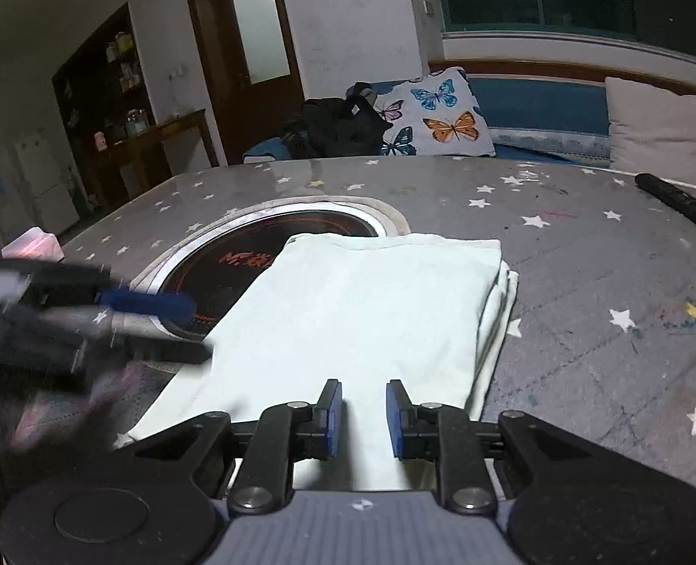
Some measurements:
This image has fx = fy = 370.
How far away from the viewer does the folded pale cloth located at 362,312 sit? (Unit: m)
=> 0.20 m
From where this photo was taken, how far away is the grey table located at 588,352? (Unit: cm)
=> 19 cm
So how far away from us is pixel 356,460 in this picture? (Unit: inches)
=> 5 in
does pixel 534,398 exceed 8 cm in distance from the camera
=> yes
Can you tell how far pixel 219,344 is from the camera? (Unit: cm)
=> 22 cm
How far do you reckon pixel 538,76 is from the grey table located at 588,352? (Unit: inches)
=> 77 in
